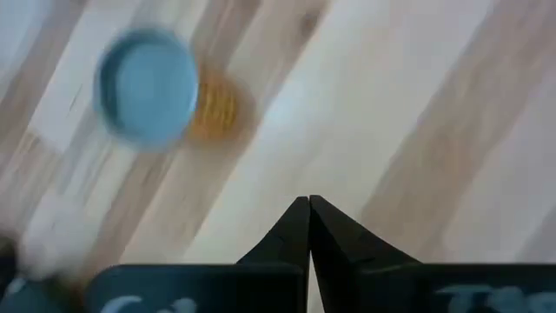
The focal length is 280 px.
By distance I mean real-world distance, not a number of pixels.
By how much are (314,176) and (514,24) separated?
0.15 m

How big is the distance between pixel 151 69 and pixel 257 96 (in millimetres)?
70

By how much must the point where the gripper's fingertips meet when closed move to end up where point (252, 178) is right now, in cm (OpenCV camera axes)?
(-3.0, -0.6, 8.5)

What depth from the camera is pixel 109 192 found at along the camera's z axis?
0.22 m

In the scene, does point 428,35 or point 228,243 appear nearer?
point 428,35

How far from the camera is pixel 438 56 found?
171 mm

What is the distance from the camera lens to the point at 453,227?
0.17 metres

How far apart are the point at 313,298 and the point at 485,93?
16.7 centimetres

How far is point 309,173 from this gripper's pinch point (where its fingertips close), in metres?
0.08

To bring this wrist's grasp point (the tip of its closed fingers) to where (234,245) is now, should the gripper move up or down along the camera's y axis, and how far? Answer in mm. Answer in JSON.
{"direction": "down", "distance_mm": 42}

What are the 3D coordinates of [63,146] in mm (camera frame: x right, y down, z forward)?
(-177, -10, 227)

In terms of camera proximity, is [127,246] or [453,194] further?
[127,246]

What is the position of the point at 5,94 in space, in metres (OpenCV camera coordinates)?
(-0.235, -0.056, 0.239)

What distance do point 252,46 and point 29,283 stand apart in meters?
0.24

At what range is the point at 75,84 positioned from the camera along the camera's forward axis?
0.735 feet

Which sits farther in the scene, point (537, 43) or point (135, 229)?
point (135, 229)

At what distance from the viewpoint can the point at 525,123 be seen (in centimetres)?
16.1

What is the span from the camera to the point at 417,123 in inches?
6.82

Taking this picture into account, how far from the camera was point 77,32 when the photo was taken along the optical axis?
223 millimetres

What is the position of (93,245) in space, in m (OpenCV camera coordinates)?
(-0.149, 0.069, 0.222)

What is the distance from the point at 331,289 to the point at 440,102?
14.6 cm

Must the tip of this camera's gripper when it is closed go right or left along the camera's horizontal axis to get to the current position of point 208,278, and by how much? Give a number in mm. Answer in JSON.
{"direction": "left", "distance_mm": 19}

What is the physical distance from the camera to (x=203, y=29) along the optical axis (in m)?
0.20

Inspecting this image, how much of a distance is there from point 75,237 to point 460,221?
28.2 cm

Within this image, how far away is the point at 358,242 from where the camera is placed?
0.07 m
